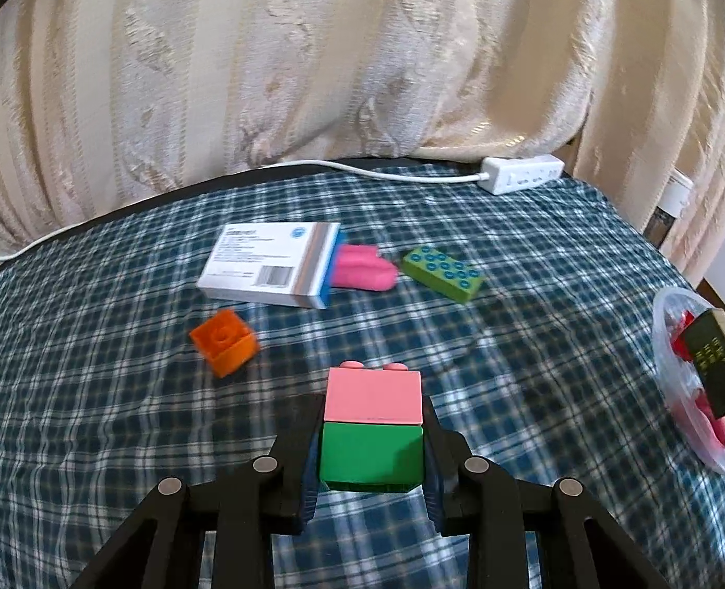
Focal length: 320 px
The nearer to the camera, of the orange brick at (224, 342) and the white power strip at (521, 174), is the orange brick.
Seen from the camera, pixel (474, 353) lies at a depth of 206 millimetres.
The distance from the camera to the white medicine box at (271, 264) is 220 millimetres.
